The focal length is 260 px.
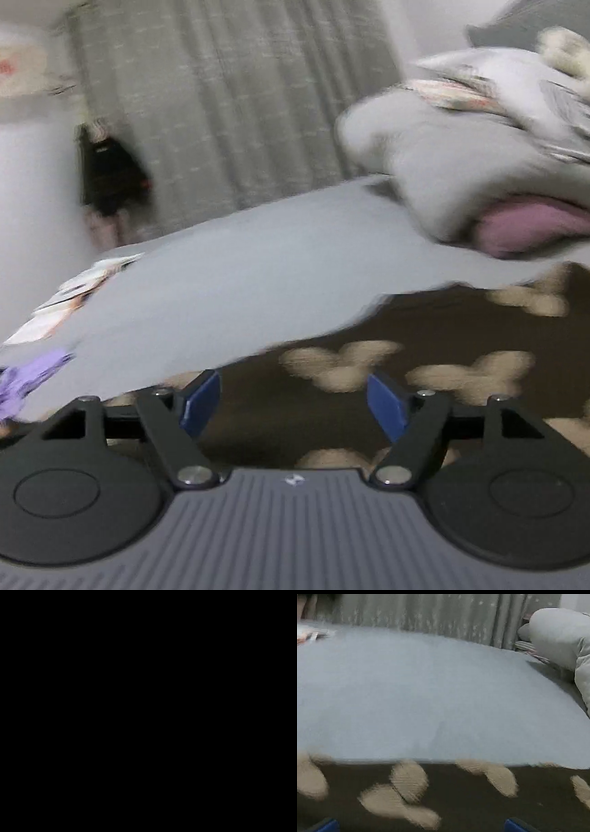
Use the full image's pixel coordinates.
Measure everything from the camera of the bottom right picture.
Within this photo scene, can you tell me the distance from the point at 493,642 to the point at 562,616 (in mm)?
1444

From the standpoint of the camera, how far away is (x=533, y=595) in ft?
7.023

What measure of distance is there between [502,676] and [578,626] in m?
0.349

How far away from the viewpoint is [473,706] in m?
0.539

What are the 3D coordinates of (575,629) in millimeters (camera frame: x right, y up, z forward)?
(455, 307, 763)

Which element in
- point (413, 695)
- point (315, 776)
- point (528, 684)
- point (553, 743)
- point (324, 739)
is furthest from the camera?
point (528, 684)

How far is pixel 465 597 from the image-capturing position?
2133 millimetres

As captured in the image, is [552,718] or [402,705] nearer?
[402,705]

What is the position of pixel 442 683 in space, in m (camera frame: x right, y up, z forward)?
(-0.001, 0.075, 0.636)

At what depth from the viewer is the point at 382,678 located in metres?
0.610

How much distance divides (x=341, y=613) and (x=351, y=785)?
243.9 cm

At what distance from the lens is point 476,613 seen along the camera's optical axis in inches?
86.33

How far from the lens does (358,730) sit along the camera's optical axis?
38.0 cm

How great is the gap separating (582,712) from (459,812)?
62.0cm

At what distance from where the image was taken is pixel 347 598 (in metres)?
2.181

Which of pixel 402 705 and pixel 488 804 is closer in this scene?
pixel 488 804

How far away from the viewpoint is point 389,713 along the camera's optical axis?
442mm
